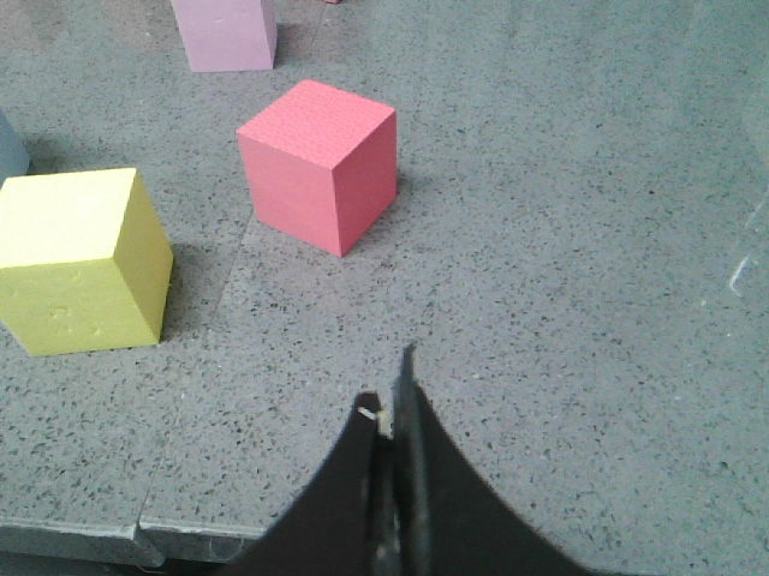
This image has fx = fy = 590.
Question: Which side of the frame, left or right, holds the yellow cube at pixel column 87, row 257?
Answer: left

Question: Cropping steadily from the right border, which object starts losing pixels first: the yellow cube at pixel column 87, row 257 or the red cube at pixel column 319, row 149?
Answer: the red cube

